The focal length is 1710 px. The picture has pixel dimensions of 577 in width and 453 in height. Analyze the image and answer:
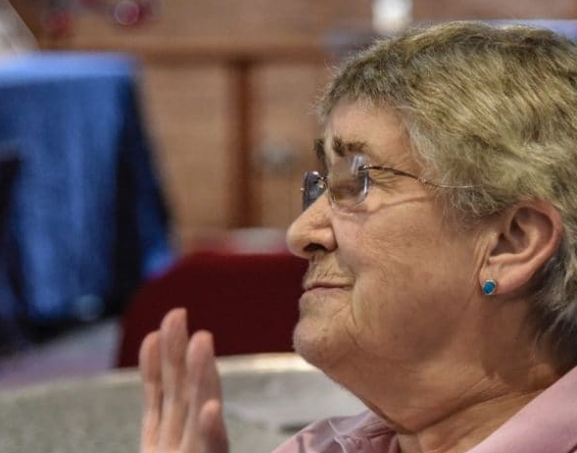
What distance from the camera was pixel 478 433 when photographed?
1.36m

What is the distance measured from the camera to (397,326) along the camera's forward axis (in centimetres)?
135

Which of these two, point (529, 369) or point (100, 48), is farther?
point (100, 48)

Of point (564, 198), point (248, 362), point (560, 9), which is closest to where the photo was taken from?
point (564, 198)

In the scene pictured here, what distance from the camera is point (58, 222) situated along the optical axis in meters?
6.30

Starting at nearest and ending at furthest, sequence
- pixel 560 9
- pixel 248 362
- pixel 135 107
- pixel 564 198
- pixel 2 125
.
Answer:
1. pixel 564 198
2. pixel 248 362
3. pixel 2 125
4. pixel 135 107
5. pixel 560 9

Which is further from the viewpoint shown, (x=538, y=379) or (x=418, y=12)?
(x=418, y=12)

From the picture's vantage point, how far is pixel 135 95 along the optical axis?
7251mm

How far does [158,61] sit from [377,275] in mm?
7081

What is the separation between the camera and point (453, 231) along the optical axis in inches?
52.7

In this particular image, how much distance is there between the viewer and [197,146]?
10.6 metres

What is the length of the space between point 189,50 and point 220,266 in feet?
16.7

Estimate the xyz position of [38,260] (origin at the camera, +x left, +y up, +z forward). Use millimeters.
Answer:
(898, -122, 6139)

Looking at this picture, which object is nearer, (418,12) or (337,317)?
(337,317)

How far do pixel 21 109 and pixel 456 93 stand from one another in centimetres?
488

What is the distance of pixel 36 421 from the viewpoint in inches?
84.4

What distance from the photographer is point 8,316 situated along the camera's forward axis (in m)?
6.04

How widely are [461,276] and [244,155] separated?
6.54m

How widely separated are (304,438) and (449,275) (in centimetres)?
25

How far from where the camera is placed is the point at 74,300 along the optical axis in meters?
6.43

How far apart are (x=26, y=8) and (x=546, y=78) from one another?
9518 millimetres

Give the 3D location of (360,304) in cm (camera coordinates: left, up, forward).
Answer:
(-6, -6, 137)

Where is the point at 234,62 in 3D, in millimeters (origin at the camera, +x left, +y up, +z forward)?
(249, 759, 7940)
